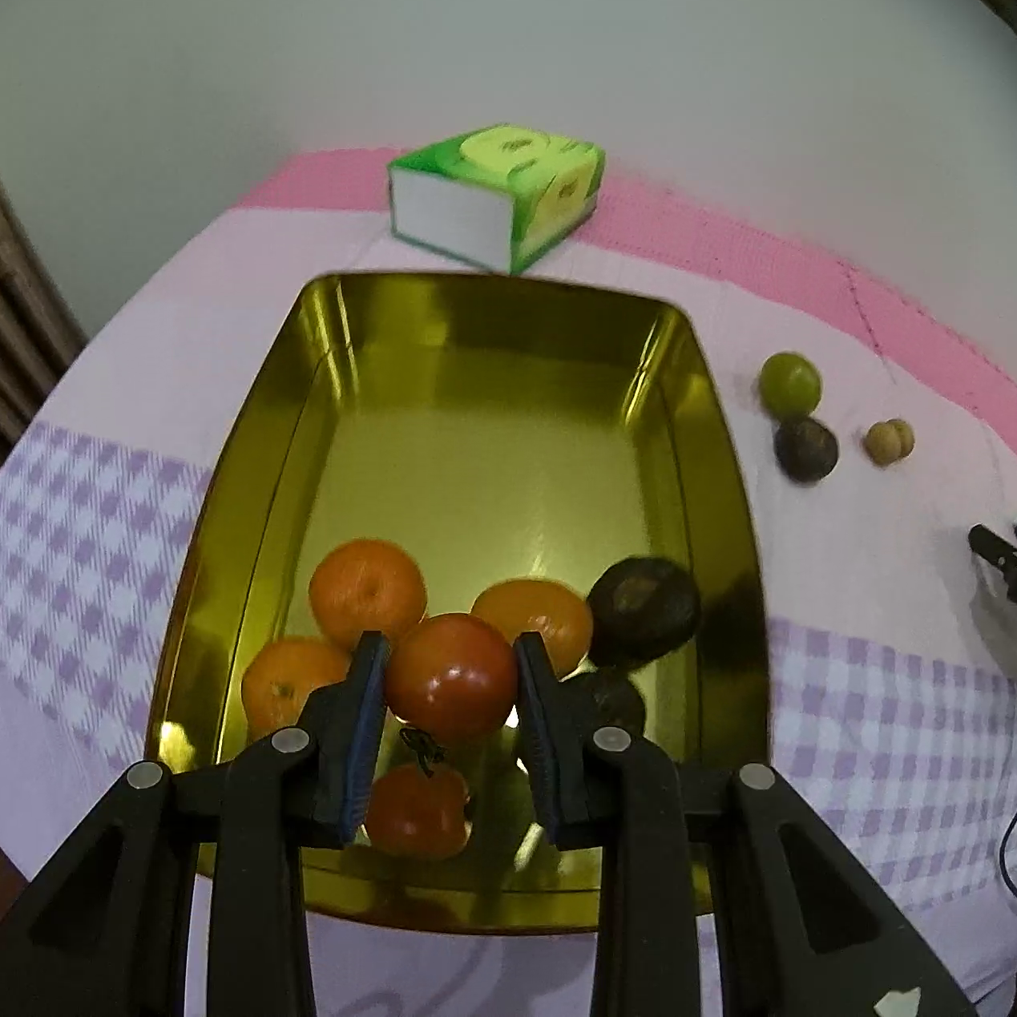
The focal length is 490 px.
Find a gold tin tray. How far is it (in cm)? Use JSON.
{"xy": [497, 425], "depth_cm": 21.7}
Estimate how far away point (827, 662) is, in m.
0.162
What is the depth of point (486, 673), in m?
0.102
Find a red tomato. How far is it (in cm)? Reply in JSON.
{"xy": [453, 671], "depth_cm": 10.1}
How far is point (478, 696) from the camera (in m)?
0.100
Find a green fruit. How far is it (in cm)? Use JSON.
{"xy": [786, 381], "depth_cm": 20.7}
